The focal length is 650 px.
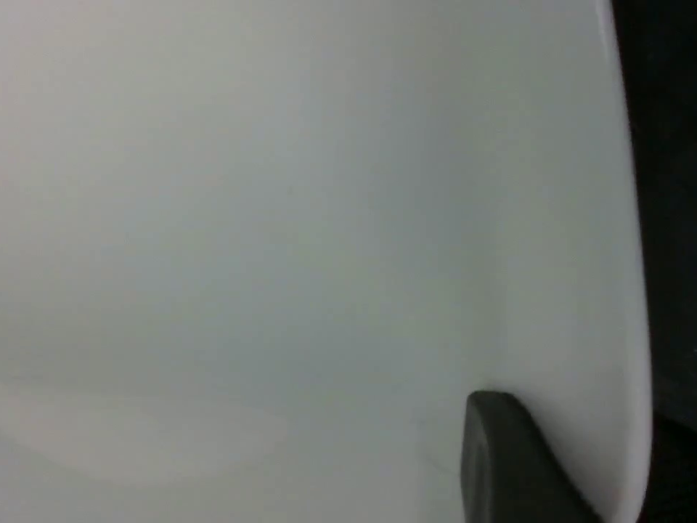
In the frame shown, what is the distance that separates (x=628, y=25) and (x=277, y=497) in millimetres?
138

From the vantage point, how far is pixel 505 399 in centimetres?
11.2

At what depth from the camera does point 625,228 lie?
14.3 cm

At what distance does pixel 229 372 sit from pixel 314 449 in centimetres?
3.0

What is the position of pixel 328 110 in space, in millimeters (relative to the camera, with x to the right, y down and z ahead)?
(-5, -34, 149)

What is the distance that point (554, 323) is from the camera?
0.469ft

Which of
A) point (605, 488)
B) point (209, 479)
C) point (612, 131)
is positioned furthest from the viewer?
point (209, 479)

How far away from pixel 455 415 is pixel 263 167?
75 millimetres

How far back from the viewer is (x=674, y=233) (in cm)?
14.1

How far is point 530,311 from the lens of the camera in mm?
145

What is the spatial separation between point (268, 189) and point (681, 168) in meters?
0.089

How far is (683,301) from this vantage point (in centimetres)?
14.4

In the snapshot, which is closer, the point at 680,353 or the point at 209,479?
the point at 680,353

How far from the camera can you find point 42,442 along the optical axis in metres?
0.190

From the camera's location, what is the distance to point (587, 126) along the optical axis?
0.137m

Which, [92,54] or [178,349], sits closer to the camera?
[92,54]

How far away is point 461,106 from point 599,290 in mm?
49

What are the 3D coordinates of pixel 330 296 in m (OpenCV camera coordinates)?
(-0.004, 0.009, 0.162)

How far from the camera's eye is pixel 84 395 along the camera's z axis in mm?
184

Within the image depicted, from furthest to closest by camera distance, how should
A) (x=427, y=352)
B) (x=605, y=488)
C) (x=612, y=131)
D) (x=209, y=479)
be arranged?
1. (x=209, y=479)
2. (x=427, y=352)
3. (x=612, y=131)
4. (x=605, y=488)

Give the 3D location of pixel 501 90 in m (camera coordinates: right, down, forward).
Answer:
(0.031, -0.035, 0.137)

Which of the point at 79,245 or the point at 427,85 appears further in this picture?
the point at 79,245
